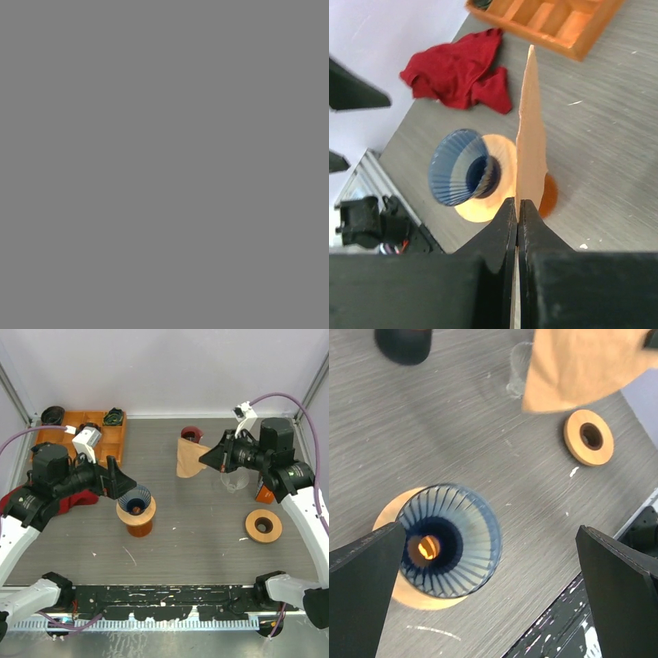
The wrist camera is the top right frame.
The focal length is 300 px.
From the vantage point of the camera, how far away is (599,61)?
1.636 feet

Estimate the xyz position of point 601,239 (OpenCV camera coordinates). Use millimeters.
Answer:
(158, 110, 417)

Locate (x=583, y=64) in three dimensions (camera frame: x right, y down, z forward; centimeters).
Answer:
(16.1, -17.9, 51.7)

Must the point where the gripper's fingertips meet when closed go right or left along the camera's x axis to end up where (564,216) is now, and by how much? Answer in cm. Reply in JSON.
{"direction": "right", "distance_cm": 10.1}

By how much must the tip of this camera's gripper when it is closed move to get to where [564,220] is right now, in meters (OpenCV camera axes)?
(0.101, 0.069, 0.312)

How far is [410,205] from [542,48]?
1.470ft

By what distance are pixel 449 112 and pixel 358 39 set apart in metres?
0.268

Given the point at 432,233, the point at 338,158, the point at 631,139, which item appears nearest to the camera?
the point at 338,158

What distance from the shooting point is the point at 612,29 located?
1.639 ft

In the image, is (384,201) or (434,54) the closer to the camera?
(434,54)

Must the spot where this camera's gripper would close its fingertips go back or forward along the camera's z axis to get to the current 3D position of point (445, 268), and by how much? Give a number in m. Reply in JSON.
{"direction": "back", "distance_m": 0.115}

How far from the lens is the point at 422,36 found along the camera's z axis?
2.611 ft

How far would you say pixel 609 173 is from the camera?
0.435 m

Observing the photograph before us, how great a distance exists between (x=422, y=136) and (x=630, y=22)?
0.512 metres

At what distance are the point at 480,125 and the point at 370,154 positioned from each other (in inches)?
15.48

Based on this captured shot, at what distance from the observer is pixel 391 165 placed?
31.14 inches

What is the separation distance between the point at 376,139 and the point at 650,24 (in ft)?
2.412

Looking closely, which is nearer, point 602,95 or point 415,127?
point 602,95

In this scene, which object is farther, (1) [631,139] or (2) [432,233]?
(2) [432,233]

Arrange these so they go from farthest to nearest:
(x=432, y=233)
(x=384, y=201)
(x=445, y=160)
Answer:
(x=384, y=201) → (x=432, y=233) → (x=445, y=160)

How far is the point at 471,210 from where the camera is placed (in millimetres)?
392

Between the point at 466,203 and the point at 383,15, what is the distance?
1.850 feet

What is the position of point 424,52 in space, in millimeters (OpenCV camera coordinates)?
(-157, -258, 705)

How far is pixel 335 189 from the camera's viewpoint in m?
0.888

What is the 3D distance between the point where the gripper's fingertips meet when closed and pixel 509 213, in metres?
0.032

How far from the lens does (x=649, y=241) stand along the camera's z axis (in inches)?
14.83

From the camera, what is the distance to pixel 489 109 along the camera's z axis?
0.627 meters
